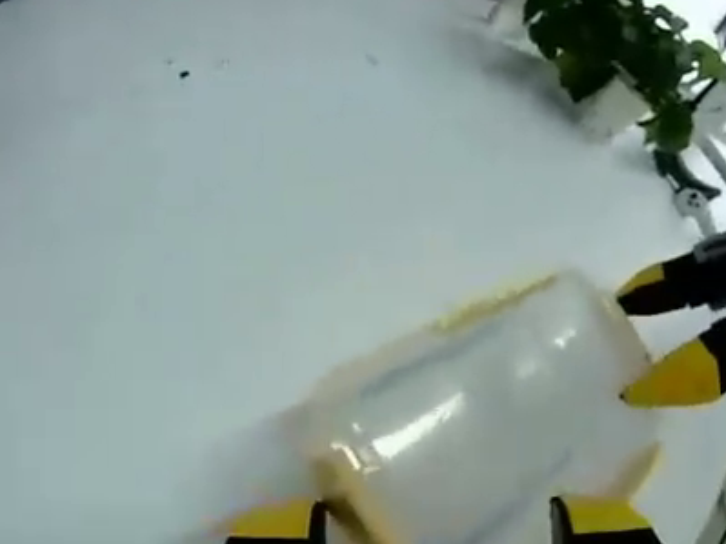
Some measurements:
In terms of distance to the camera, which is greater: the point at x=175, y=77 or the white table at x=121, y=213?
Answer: the point at x=175, y=77
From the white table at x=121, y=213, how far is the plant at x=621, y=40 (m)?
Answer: approx. 0.590 m
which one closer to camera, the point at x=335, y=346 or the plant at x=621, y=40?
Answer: the point at x=335, y=346
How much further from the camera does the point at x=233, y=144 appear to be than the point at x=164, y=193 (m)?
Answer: approx. 0.040 m
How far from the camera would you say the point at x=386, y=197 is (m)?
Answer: approx. 0.279 m
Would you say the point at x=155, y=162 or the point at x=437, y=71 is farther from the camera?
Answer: the point at x=437, y=71
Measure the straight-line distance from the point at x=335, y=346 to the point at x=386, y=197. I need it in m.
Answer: approx. 0.124 m
